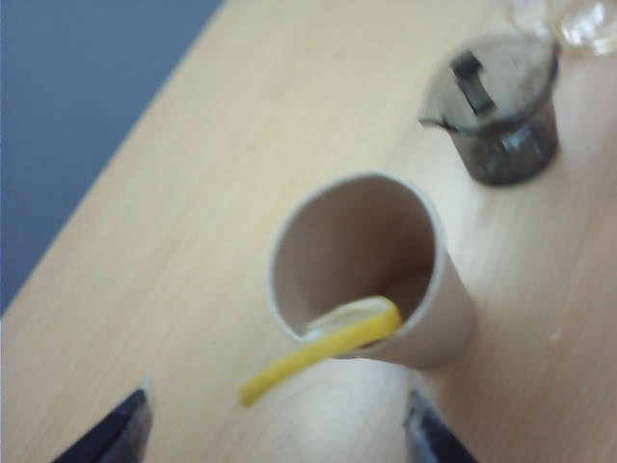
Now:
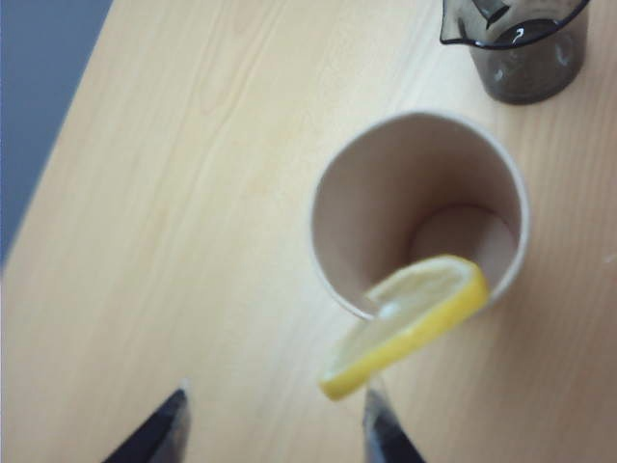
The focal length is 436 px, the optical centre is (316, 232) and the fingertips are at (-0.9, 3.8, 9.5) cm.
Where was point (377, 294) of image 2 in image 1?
[317, 324]
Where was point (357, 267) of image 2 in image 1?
[311, 303]
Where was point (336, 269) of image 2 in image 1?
[289, 299]
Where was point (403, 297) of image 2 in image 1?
[329, 326]
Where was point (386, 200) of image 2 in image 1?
[351, 251]
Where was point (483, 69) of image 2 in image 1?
[461, 152]
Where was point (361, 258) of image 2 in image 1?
[320, 298]
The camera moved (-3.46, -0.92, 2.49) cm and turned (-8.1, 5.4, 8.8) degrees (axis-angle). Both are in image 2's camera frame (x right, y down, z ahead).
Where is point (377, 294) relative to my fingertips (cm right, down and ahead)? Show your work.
Match in image 1: (317, 324)
Lens distortion: small
Corrected for the turn = (317, 324) rotated by (8.1, -5.4, -8.8) degrees = (285, 263)
Parallax in x = 285 − 377 = -92 px
Pixels from centre = 285 − 316 = -31 px
Depth = (focal length × move right − pixels from centre × move ahead) / parallax = (436 × (-3.46) − (-31) × 2.49) / (-92) = (-1508.56 − (-77.19)) / (-92) = -1431.37 / (-92) = 15.6 cm
Right of the camera = (x − centre x) × depth / focal length = (377 − 316) × 15.6 / 436 = 2.2 cm
Down from the camera = (y − centre y) × depth / focal length = (294 − 232) × 15.6 / 436 = 2.2 cm
Offset = (right, down, depth) − fingertips = (2.2, 2.2, 15.6) − (-0.9, 3.8, 9.5) = (3.1, -1.6, 6.1) cm
Would the fingertips close on that exact spot? no
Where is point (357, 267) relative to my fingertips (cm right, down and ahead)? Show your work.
Match in image 1: (311, 303)
Lens distortion: small
Corrected for the turn = (311, 303) rotated by (8.1, -5.4, -8.8) degrees = (276, 244)
Parallax in x = 276 − 357 = -81 px
Pixels from centre = 276 − 316 = -40 px
Depth = (focal length × move right − pixels from centre × move ahead) / parallax = (436 × (-3.46) − (-40) × 2.49) / (-81) = (-1508.56 − (-99.6)) / (-81) = -1408.96 / (-81) = 17.4 cm
Right of the camera = (x − centre x) × depth / focal length = (357 − 316) × 17.4 / 436 = 1.6 cm
Down from the camera = (y − centre y) × depth / focal length = (267 − 232) × 17.4 / 436 = 1.4 cm
Offset = (right, down, depth) − fingertips = (1.6, 1.4, 17.4) − (-0.9, 3.8, 9.5) = (2.5, -2.4, 7.9) cm
Would the fingertips close on that exact spot? no
